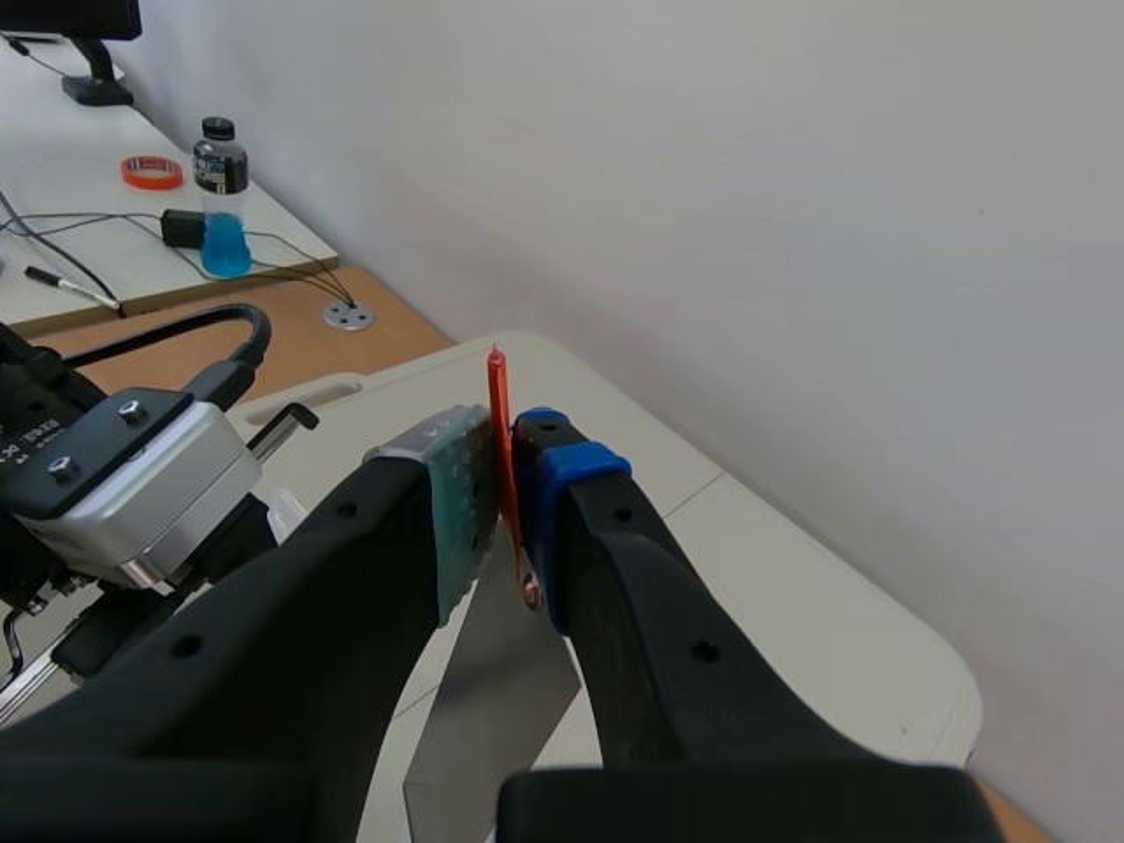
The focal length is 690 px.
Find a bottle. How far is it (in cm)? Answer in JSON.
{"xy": [220, 167], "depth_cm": 92.4}
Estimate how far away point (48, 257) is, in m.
0.949
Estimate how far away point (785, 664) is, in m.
0.507
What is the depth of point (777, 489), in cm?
78.4
